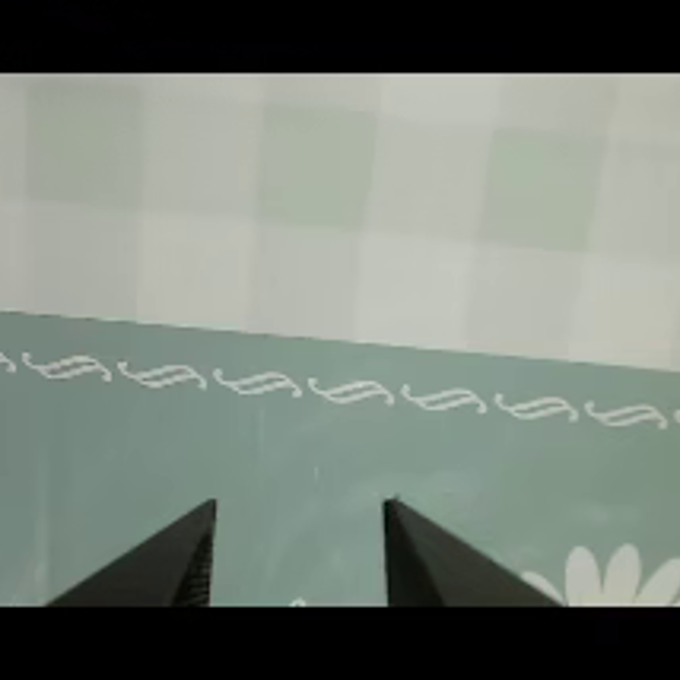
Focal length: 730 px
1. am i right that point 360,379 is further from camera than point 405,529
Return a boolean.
True
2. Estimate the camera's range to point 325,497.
10.9 inches
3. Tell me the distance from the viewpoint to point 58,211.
9.8 inches
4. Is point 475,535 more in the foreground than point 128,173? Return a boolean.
False
